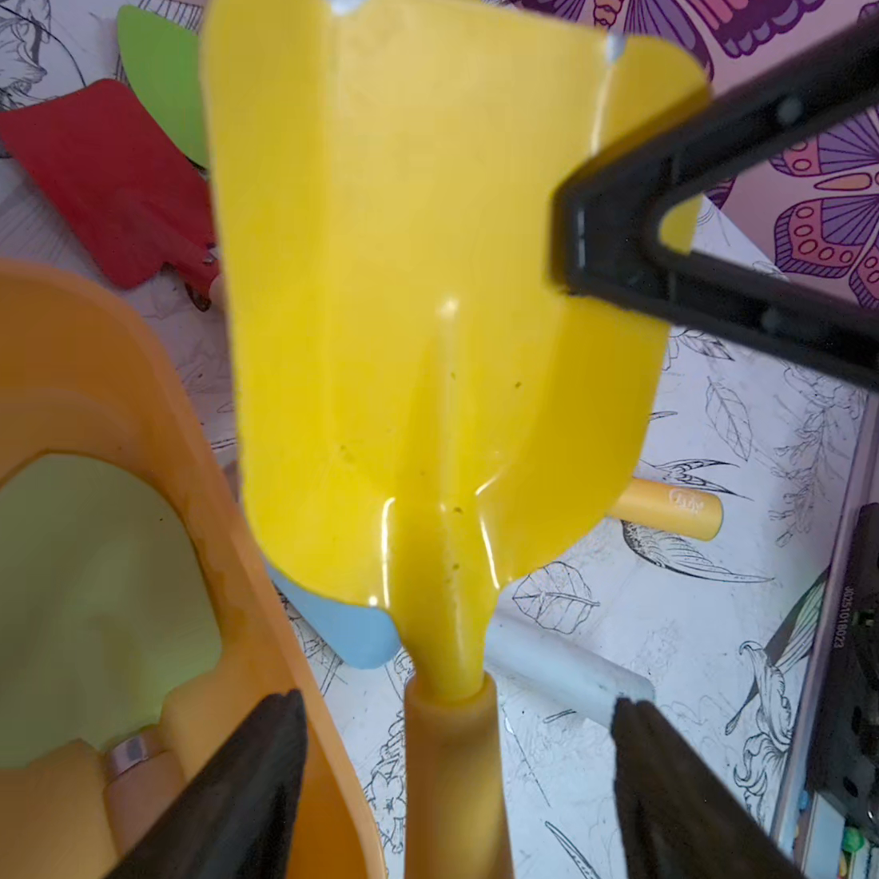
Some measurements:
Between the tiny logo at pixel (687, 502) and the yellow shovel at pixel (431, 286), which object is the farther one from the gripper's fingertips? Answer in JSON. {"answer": "tiny logo"}
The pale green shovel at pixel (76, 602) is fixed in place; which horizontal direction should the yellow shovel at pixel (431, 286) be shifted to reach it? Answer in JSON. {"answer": "left"}
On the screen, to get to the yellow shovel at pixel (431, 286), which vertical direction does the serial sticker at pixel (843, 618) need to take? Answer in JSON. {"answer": "up"}
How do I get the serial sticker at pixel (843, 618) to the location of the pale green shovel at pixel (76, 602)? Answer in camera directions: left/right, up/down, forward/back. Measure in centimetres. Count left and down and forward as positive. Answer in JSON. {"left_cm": 37.5, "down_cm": -5.6, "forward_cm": -14.9}
